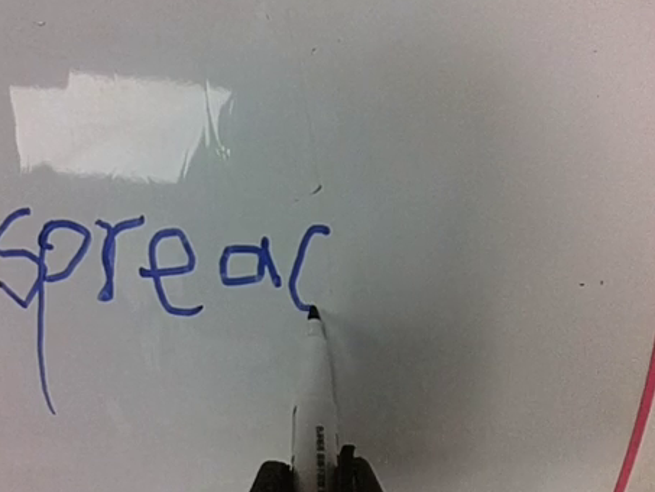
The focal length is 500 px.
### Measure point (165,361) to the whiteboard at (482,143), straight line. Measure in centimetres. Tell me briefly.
Best guess: 11.0 cm.

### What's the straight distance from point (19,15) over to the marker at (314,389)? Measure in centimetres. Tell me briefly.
That's roughly 13.8 cm.

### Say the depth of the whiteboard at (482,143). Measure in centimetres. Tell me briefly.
Close to 13.3 cm.

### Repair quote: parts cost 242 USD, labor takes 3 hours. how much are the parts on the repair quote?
242 USD

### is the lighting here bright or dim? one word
Dim

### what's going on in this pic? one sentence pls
A gripper is holding a white marker against a whiteboard with blue handwritten letters on it.

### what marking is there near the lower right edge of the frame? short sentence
There is a slightly curved red line.

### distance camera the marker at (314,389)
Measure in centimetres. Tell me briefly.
I'd estimate 14.3 cm.

